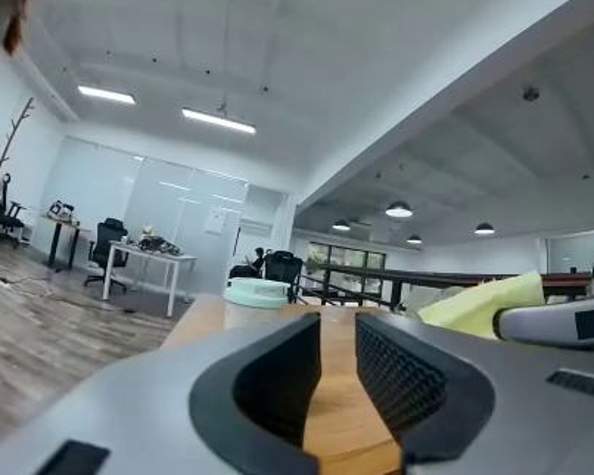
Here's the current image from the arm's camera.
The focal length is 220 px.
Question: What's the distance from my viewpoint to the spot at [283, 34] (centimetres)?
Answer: about 228.0 centimetres

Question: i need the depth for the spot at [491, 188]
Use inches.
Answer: about 183.5 inches

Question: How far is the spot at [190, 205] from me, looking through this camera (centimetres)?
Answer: about 422.8 centimetres

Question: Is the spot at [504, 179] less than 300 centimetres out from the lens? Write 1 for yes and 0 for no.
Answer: 0

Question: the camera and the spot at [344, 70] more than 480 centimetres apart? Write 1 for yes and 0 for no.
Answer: 0

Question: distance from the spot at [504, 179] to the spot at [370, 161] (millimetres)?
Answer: about 4837 millimetres

